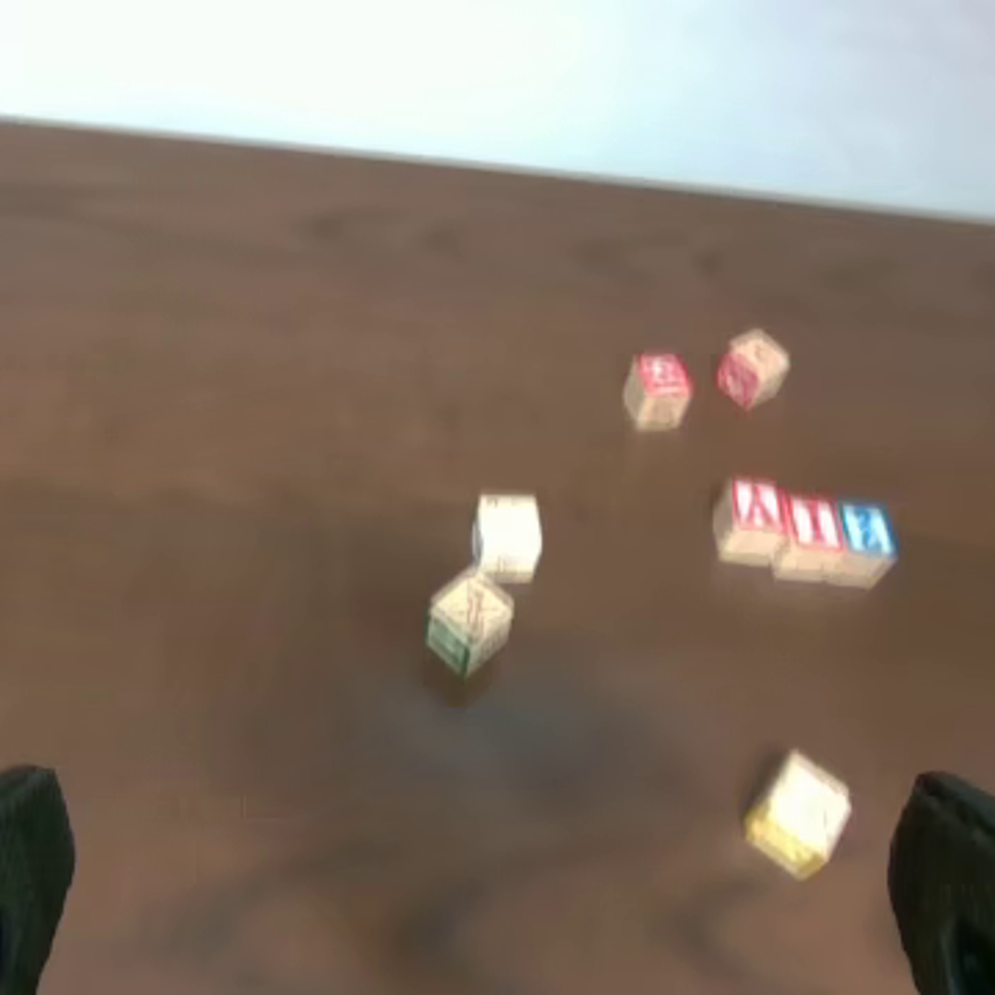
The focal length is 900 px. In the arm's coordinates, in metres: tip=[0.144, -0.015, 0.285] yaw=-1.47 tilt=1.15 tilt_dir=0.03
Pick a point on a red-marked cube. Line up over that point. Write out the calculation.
Red-marked cube: pixel (753, 507)
Going straight down, the gripper lands: below the image
Error right in the image ≈ 0.193 m
Error up in the image ≈ 0.273 m
Image right, in the arm's axes = (cos(yaw), sin(yaw)) = (cos(-1.47), sin(-1.47)) = (0.101, -0.995)
Image up, in the arm's axes = (-sin(yaw), cos(yaw)) = (0.995, 0.101)
Move = error right * image right + error up * image up = 0.193 * (0.101, -0.995) + 0.273 * (0.995, 0.101) = (0.291, -0.164) m
New position = tip + move = (0.144, -0.015) + (0.291, -0.164) = (0.435, -0.179) m
Distance to move = sqrt(0.291^2 + (-0.164)^2) = 0.334 m
Lined up to begin with (within 0.02 m)? 0.334 >= 0.02, so no
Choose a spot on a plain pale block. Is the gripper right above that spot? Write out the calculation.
Plain pale block: pixel (507, 523)
Going straight down, the gripper lands: below the image
Error right in the image ≈ 0.057 m
Error up in the image ≈ 0.247 m
Image right, in the arm's axes = (cos(yaw), sin(yaw)) = (cos(-1.47), sin(-1.47)) = (0.101, -0.995)
Image up, in the arm's axes = (-sin(yaw), cos(yaw)) = (0.995, 0.101)
Move = error right * image right + error up * image up = 0.057 * (0.101, -0.995) + 0.247 * (0.995, 0.101) = (0.252, -0.032) m
New position = tip + move = (0.144, -0.015) + (0.252, -0.032) = (0.396, -0.047) m
Distance to move = sqrt(0.252^2 + (-0.032)^2) = 0.254 m
Lined up (within 0.02 m)? 0.254 >= 0.02, so no
